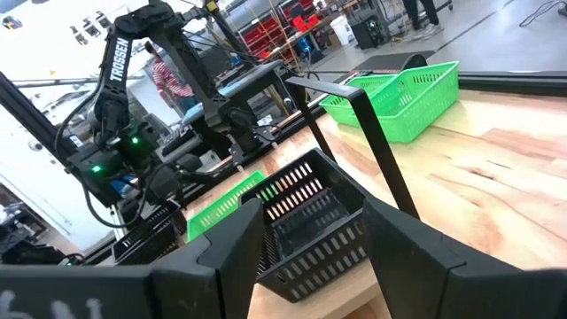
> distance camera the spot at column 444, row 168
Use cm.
Maybe 35.8 centimetres.
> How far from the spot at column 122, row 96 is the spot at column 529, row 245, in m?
Looks like 0.628 metres.
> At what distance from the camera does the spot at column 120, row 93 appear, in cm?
54.6 centimetres, roughly.
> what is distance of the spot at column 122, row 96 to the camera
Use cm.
It's about 54.8 centimetres away.
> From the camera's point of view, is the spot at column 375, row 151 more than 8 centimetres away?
yes
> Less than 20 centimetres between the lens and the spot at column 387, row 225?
yes
